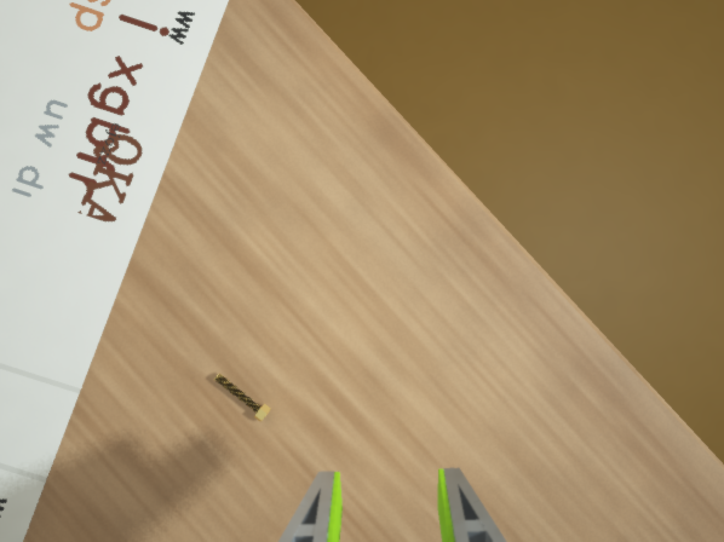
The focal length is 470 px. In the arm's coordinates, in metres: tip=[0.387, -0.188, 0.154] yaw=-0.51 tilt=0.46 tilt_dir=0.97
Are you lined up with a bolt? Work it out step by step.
Bolt: at (243, 398)
Where the gripper would land: (380, 415)
Offset right in the image ≈ -0.044 m
Offset up in the image ≈ 0.007 m
Image right, in the arm's axes = (cos(yaw), sin(yaw)) = (cos(-0.51), sin(-0.51)) = (0.873, -0.488)
Image up, in the arm's axes = (-sin(yaw), cos(yaw)) = (0.488, 0.873)
Move = offset right × image right + offset up × image up = -0.044 × (0.873, -0.488) + 0.007 × (0.488, 0.873) = (-0.035, 0.028) m
Target = tip + move = (0.387, -0.188) + (-0.035, 0.028) = (0.352, -0.160) m
Distance to move = √((-0.035)² + 0.028²) = 0.045 m
Lined up (within 0.02 m)? 0.045 ≥ 0.02, so no
